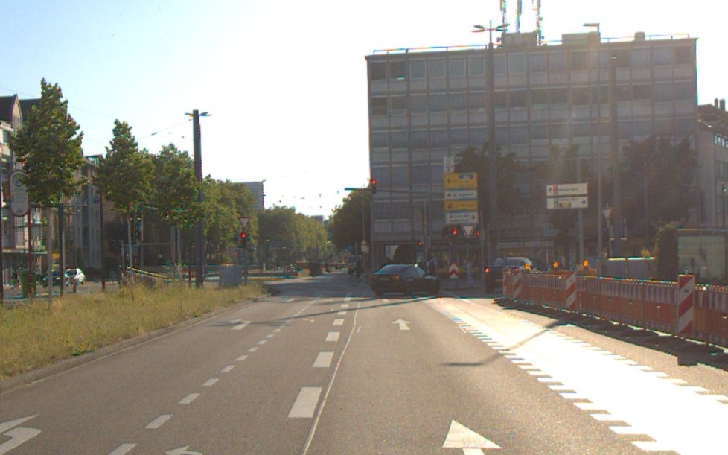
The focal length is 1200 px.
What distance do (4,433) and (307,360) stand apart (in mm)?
9052

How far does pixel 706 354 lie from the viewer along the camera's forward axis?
20612 mm

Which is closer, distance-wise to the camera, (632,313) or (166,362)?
(166,362)

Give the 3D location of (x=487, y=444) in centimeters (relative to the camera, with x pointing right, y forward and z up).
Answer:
(105, 1037, -178)

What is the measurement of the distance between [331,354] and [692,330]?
688 cm

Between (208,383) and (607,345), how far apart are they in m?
9.61

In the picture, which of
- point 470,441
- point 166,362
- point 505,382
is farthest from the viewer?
point 166,362

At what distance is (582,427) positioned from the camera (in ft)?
38.0

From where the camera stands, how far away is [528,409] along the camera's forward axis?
517 inches

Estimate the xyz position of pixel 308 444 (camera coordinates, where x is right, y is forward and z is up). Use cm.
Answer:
(-48, 1044, -180)

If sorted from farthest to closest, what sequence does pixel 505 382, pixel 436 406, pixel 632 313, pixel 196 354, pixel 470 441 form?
1. pixel 632 313
2. pixel 196 354
3. pixel 505 382
4. pixel 436 406
5. pixel 470 441

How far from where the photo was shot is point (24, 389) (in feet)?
48.3

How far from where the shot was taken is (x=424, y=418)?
1209 centimetres

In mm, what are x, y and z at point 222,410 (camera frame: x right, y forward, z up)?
(-1513, 12709, -1860)

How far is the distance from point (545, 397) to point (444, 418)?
2.71m

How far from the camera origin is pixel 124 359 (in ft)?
63.5

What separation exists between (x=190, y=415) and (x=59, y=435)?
180 centimetres

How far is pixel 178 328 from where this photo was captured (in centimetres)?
2754

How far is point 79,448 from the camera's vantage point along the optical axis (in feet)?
32.7

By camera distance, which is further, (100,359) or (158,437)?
(100,359)

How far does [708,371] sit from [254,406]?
7.67 metres

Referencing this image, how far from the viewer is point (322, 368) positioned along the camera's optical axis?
17939mm

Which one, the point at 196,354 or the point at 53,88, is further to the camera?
the point at 53,88
